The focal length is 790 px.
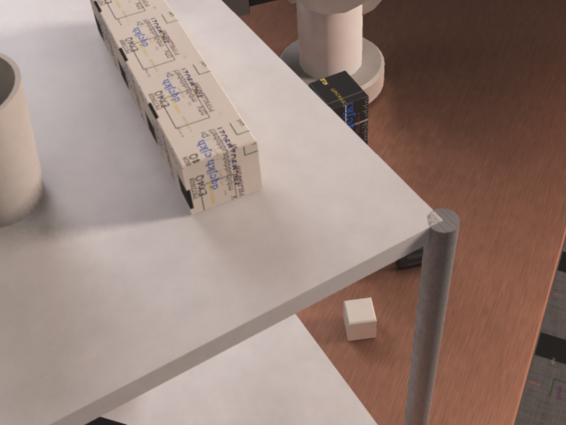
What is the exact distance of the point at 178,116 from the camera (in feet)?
1.459

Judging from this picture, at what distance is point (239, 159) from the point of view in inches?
16.98

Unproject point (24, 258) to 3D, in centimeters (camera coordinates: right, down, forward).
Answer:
(-14.1, 2.5, 43.2)

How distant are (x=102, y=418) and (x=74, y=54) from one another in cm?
33.5

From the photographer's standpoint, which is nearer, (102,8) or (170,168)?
(170,168)

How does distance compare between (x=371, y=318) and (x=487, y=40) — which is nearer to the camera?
(x=371, y=318)

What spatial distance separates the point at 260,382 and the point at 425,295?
29.6cm

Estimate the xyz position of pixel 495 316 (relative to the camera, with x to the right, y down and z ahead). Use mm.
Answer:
(209, 102, 779)

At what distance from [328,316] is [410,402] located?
22.7 centimetres

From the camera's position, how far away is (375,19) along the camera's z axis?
3.694 feet

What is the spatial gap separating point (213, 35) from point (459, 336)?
1.274 feet

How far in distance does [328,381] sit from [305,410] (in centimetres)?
3.5

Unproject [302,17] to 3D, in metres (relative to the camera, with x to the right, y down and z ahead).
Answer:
(0.023, -0.231, 0.938)

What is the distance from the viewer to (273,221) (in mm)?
439

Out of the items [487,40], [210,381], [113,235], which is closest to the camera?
[113,235]

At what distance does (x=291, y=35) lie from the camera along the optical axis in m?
1.114

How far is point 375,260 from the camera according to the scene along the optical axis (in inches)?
16.59

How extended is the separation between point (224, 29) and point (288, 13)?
0.609 metres

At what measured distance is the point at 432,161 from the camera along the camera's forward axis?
929 mm

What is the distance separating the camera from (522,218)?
86.2 centimetres

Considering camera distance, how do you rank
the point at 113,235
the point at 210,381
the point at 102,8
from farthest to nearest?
the point at 210,381 > the point at 102,8 > the point at 113,235

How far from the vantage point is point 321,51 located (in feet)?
3.135
